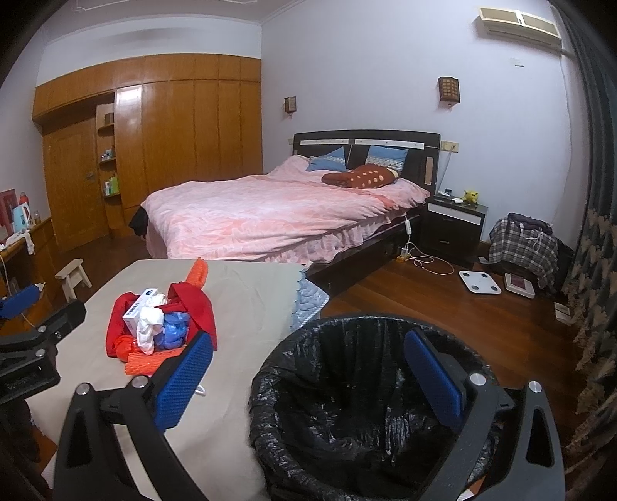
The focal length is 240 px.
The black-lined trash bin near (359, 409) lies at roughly 0.36 m from the camera.
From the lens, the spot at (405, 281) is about 1.47 m away.
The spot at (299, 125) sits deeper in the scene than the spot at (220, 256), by 2.09 m.
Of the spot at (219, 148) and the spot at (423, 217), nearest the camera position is the spot at (423, 217).
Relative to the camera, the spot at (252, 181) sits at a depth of 2.10 m.
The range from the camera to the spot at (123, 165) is 2.18 m.
